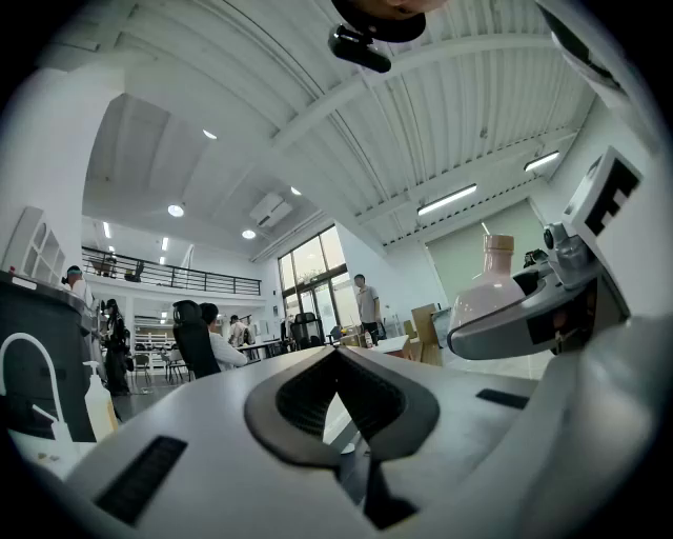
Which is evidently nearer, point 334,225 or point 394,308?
point 394,308

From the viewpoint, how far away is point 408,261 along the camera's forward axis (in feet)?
13.502

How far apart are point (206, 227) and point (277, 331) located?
5.105m

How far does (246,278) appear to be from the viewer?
6629 millimetres

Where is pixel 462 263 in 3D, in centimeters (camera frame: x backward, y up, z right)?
(-351.5, 13.3, 336.6)

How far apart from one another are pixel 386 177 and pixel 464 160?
4.609 feet

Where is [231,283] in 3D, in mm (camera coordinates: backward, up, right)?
(-5965, -627, -4285)

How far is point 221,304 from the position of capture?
17.536 ft

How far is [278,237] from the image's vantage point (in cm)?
648.5

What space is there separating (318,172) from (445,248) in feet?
12.633

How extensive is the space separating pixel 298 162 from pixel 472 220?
450.9cm

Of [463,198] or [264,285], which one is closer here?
[463,198]

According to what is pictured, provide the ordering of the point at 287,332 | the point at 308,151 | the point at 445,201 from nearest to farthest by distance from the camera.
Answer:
the point at 308,151, the point at 445,201, the point at 287,332

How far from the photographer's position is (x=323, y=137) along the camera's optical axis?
4.604 ft

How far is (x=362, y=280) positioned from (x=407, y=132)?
2.311 m

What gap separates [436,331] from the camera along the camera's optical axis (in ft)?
10.172

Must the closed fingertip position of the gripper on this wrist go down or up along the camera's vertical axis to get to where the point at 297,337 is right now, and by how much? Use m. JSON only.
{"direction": "down", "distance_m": 1.045}

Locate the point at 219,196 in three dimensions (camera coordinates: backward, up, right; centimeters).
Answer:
(-460.2, 256.4, -406.1)

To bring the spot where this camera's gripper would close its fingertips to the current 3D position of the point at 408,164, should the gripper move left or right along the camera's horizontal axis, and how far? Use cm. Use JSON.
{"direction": "right", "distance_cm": 103.8}

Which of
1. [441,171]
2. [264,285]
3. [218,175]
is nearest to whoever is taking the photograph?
[441,171]

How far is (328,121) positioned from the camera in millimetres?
1244

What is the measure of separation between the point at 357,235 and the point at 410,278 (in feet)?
6.799

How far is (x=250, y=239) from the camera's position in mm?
6928

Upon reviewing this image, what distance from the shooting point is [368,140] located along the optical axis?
1.512 m

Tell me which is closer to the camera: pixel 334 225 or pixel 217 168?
pixel 217 168

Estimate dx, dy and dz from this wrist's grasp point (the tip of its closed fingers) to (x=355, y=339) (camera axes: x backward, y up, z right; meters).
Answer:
(-3.750, -1.770, 0.550)

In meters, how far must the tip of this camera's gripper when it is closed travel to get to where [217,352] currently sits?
1.310
